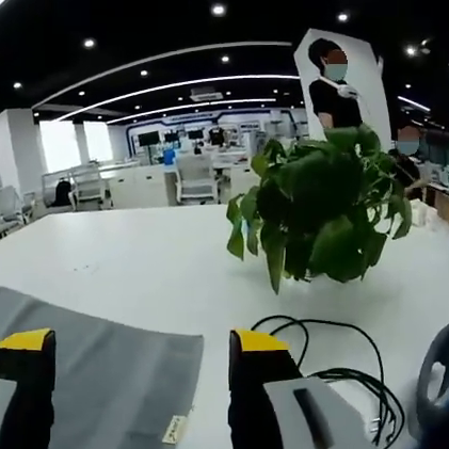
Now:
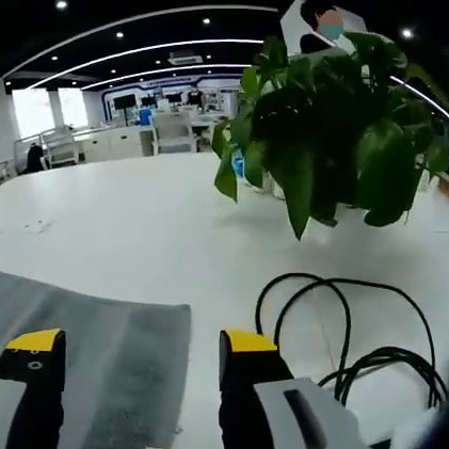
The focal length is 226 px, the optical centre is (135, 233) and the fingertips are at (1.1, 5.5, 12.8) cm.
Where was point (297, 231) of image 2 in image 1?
[275, 289]
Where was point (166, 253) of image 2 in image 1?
[188, 299]
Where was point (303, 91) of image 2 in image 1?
[285, 195]
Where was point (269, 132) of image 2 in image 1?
[265, 216]
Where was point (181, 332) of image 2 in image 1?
[195, 355]
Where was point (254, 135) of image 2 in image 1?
[256, 215]
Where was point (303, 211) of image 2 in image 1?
[278, 277]
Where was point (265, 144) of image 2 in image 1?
[262, 223]
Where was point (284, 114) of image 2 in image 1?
[276, 204]
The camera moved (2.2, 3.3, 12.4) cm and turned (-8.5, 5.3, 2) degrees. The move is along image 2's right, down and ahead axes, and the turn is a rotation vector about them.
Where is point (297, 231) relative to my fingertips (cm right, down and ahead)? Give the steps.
Match in image 1: (275, 289)
Lens distortion: noticeable, but triangulation still works here
With the camera's turn undone = (275, 289) rotated by (8.5, -5.3, -2) degrees = (246, 248)
Shift in x = 246 - 297 = -51 px
Pixels from centre = 246 - 135 = 111 px
Depth = (focal length * move right - pixels from centre * move ahead) / shift = (226 * 2.2 - 111 * 12.4) / (-51) = (497.2 - 1376.4) / (-51) = -879.2 / (-51) = 17.2 cm
Right of the camera ≈ 15.1 cm
Down from the camera ≈ -0.1 cm
Offset = (right, down, depth) - fingertips = (15.1, -0.1, 17.2) - (1.1, 5.5, 12.8) = (14.0, -5.6, 4.4) cm
Is that point where the fingertips would close? no
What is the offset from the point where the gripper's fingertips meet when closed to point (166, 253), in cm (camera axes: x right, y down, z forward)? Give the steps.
Match in image 1: (188, 299)
Lens distortion: small
With the camera's turn undone = (188, 299) rotated by (8.5, -5.3, -2) degrees = (167, 262)
Shift in y = 262 - 253 = 9 px, too small to triangulate
Depth by eye ≈ 30.7 cm
Right of the camera = (x - centre x) * depth / focal length = (166 - 135) * 30.7 / 226 = 4.2 cm
Down from the camera = (y - centre y) * depth / focal length = (253 - 233) * 30.7 / 226 = 2.7 cm
Offset = (right, down, depth) - fingertips = (4.2, 2.7, 30.7) - (1.1, 5.5, 12.8) = (3.1, -2.8, 17.9) cm
Is that point where the fingertips would close? no
